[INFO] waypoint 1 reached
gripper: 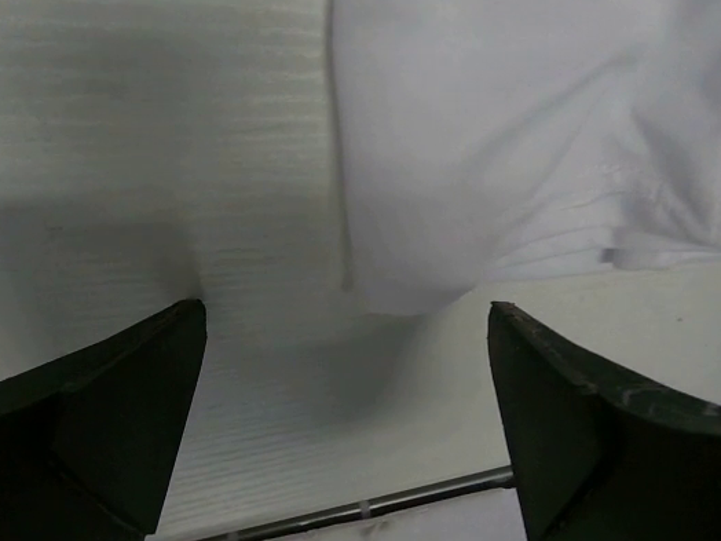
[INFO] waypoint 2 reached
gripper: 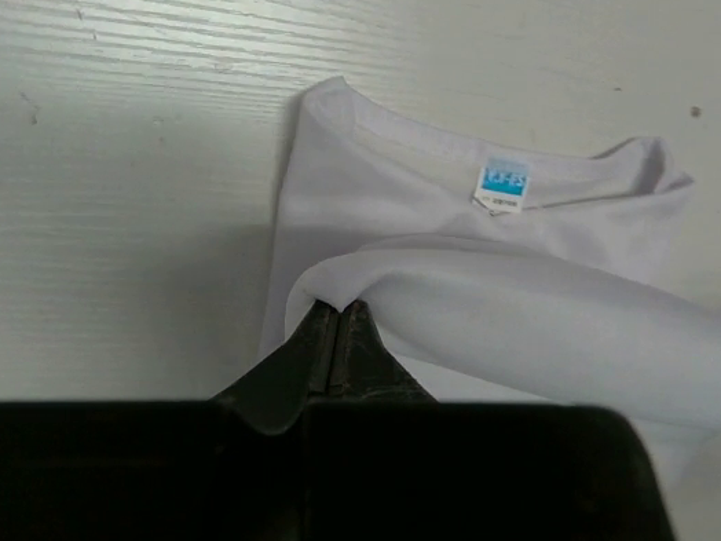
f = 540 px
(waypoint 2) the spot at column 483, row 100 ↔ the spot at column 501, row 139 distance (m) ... 0.021
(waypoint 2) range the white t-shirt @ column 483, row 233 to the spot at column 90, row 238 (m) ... 0.173
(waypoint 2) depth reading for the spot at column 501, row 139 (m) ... 0.252
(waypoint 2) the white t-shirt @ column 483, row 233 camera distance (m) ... 0.261
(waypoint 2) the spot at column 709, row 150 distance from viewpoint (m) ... 0.294
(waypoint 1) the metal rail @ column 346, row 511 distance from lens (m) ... 0.220
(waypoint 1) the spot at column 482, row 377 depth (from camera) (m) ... 0.204
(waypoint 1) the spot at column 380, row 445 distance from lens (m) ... 0.207
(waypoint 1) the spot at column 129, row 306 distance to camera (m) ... 0.145
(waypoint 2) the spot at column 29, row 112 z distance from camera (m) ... 0.190
